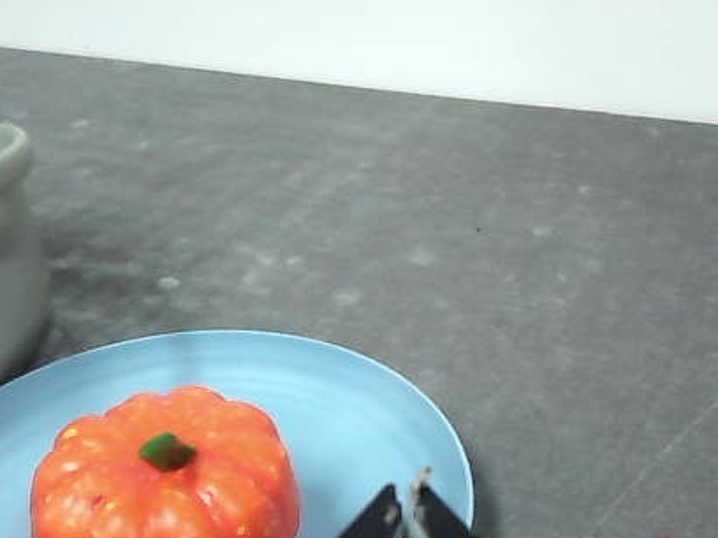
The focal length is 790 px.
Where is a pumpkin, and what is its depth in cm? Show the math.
Location: (164, 507)
Edges: (32, 516), (298, 508)
Size in the image = √((298 - 32)² + (516 - 508)²) = 266 px
Actual size ≈ 7.5 cm
Depth = focal length × actual size / size in the image = 790 × 7.5 / 266 = 22.3 cm
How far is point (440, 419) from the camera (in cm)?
30.5
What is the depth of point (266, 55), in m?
0.801
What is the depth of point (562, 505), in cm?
30.1
